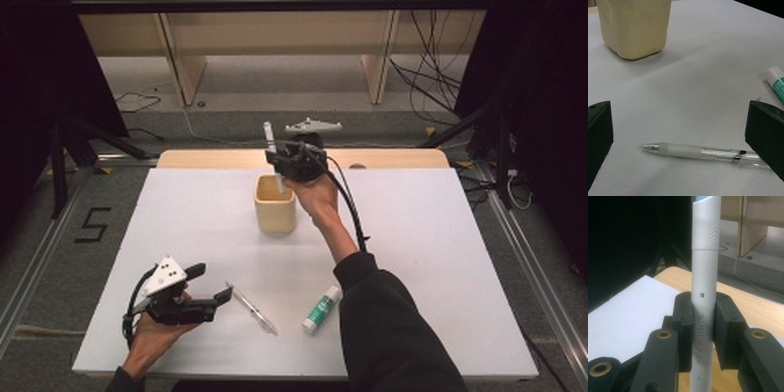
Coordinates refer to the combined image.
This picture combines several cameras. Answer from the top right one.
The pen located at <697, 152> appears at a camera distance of 0.16 m.
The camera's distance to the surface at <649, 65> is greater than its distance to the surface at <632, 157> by 0.11 m.
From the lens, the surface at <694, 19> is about 0.43 m away.
